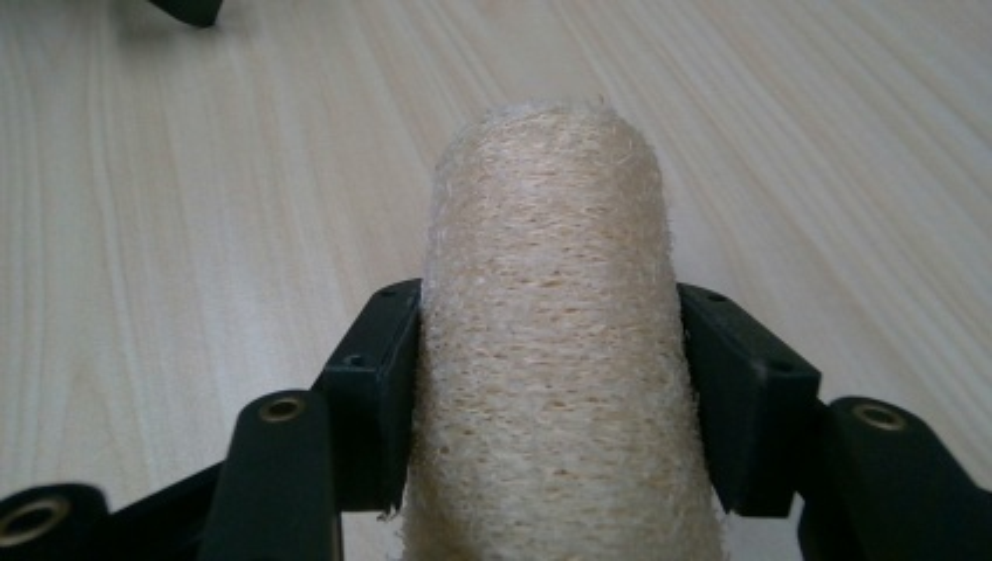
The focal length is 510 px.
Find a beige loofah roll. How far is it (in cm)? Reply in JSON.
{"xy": [560, 473], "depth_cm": 6.2}
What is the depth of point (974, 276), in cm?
15.3
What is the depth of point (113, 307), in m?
0.158
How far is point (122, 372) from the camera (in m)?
0.149
